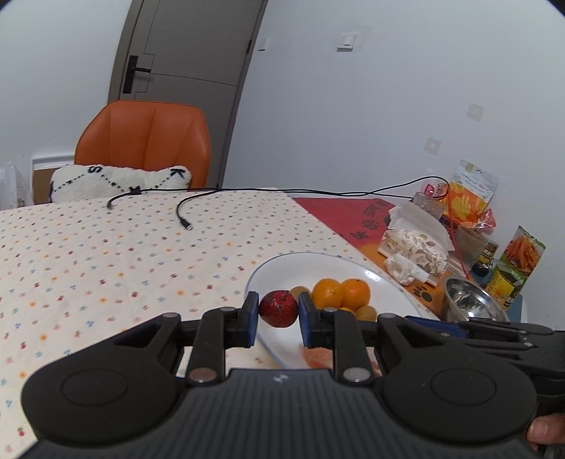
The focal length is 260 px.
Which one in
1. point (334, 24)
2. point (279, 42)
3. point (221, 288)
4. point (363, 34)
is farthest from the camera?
point (279, 42)

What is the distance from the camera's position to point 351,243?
502mm

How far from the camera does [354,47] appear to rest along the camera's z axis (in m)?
0.907

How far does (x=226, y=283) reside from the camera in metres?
0.307

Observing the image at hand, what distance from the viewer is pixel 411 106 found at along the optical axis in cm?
78.2

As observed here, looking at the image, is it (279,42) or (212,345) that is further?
(279,42)

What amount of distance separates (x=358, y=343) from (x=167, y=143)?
87.7 centimetres

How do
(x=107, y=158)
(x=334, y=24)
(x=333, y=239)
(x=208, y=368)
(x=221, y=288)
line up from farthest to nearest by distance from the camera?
(x=334, y=24), (x=107, y=158), (x=333, y=239), (x=221, y=288), (x=208, y=368)

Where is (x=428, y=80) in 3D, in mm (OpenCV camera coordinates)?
(526, -552, 702)

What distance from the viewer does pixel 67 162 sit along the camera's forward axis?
111.6 cm

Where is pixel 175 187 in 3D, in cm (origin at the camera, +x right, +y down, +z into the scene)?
(-31.0, -14.3, 72.5)

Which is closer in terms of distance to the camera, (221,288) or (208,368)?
(208,368)

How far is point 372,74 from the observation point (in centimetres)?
87.3

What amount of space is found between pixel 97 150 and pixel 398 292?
0.899 metres

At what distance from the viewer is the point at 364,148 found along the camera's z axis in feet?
3.192

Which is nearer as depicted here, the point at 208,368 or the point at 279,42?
the point at 208,368

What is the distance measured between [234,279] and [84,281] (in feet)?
0.608

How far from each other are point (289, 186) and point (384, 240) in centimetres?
91.4

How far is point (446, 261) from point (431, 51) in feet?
2.619

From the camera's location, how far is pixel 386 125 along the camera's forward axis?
88.0cm

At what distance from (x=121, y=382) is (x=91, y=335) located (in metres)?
0.198

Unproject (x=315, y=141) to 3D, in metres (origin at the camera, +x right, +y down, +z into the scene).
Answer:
(0.161, -0.442, 1.170)

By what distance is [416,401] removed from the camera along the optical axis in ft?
0.143
